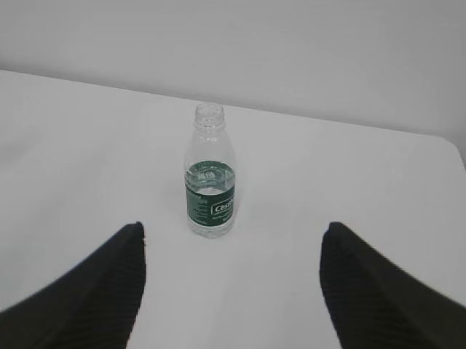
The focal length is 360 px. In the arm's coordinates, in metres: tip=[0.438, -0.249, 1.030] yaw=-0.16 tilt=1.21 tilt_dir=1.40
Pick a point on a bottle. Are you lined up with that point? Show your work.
Bottle: pixel (211, 175)
Where the gripper would land if lowered straight down: below the picture
Offset right in the picture ~ -0.010 m
Offset up in the picture ~ 0.195 m
Picture right, in the arm's axes = (cos(yaw), sin(yaw)) = (cos(-0.16), sin(-0.16)) = (0.987, -0.159)
Picture up, in the arm's axes = (-sin(yaw), cos(yaw)) = (0.159, 0.987)
Move = offset right * picture right + offset up * picture up = -0.010 * (0.987, -0.159) + 0.195 * (0.159, 0.987) = (0.021, 0.194) m
New position = tip + move = (0.438, -0.249) + (0.021, 0.194) = (0.459, -0.055) m
Distance to move = sqrt(0.021**2 + 0.194**2) = 0.195 m
Lined up (within 0.02 m)? 0.195 >= 0.02, so no
